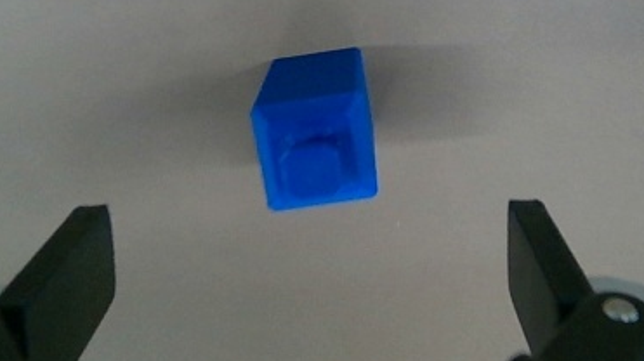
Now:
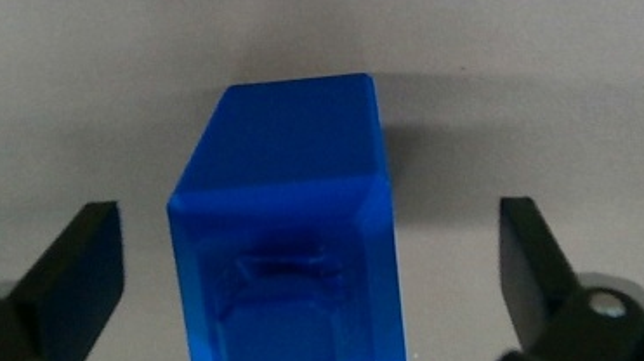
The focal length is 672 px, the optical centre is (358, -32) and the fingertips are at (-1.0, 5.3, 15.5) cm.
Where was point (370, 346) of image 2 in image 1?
[356, 178]
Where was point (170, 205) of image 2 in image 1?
[250, 109]
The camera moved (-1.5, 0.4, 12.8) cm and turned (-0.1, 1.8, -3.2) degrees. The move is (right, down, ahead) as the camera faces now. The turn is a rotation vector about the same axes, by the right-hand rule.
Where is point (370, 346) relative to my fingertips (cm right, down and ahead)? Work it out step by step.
In image 1: (356, 178)
Lens distortion: small
Corrected for the turn = (356, 178) rotated by (0.1, -1.8, 3.2) degrees = (323, 176)
Parallax in y = 176 − 346 = -170 px
Pixels from centre = 176 − (-32) = 208 px
Depth = (focal length × move down − pixels from centre × move ahead) / parallax = (672 × 0.4 − 208 × 12.8) / (-170) = (268.8 − 2662.4) / (-170) = -2393.6 / (-170) = 14.1 cm
Right of the camera = (x − centre x) × depth / focal length = (370 − 358) × 14.1 / 672 = 0.3 cm
Down from the camera = (y − centre y) × depth / focal length = (346 − (-32)) × 14.1 / 672 = 7.9 cm
Offset = (right, down, depth) − fingertips = (0.3, 7.9, 14.1) − (-1.0, 5.3, 15.5) = (1.3, 2.6, -1.4) cm
Between the fingers? no
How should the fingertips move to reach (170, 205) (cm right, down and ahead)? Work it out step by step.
In image 1: (250, 109)
Lens distortion: small
Corrected for the turn = (250, 109) rotated by (0.1, -1.8, 3.2) degrees = (221, 102)
Parallax in y = 102 − 205 = -103 px
Pixels from centre = 102 − (-32) = 134 px
Depth = (focal length × move down − pixels from centre × move ahead) / parallax = (672 × 0.4 − 134 × 12.8) / (-103) = (268.8 − 1715.2) / (-103) = -1446.4 / (-103) = 14.0 cm
Right of the camera = (x − centre x) × depth / focal length = (170 − 358) × 14.0 / 672 = -3.9 cm
Down from the camera = (y − centre y) × depth / focal length = (205 − (-32)) × 14.0 / 672 = 4.9 cm
Offset = (right, down, depth) − fingertips = (-3.9, 4.9, 14.0) − (-1.0, 5.3, 15.5) = (-2.9, -0.4, -1.5) cm
Between the fingers? maybe
